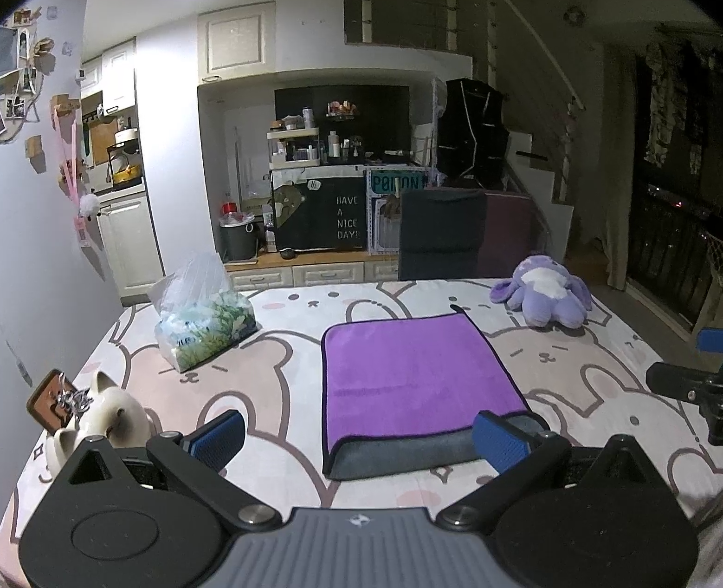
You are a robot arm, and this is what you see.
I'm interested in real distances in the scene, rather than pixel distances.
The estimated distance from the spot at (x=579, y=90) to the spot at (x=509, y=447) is 3.3 m.
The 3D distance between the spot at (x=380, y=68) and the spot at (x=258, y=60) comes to 0.7 m.
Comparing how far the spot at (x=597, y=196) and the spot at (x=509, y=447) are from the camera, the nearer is the spot at (x=509, y=447).
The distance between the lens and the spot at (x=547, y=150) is 2.1 m.
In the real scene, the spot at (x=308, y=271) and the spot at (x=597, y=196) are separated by 2.7 m, point to point.
